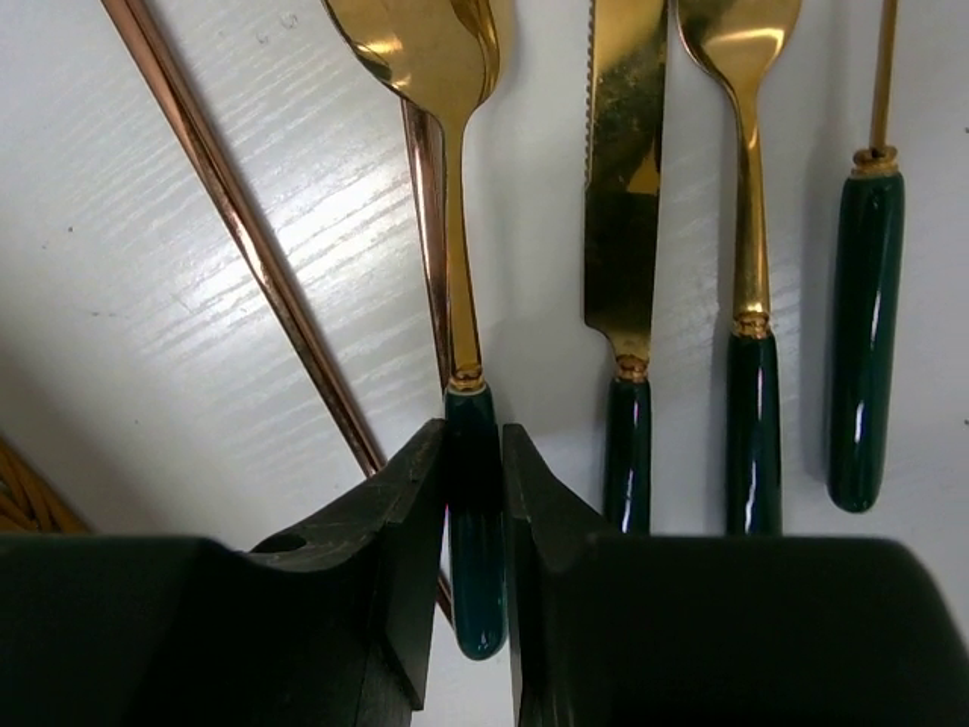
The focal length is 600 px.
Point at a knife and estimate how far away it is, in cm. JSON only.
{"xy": [627, 52], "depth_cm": 11.6}
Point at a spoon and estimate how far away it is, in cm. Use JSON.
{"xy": [735, 38], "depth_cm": 11.4}
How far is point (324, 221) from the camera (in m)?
0.135
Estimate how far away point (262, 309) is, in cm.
14.4
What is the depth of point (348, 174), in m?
0.131
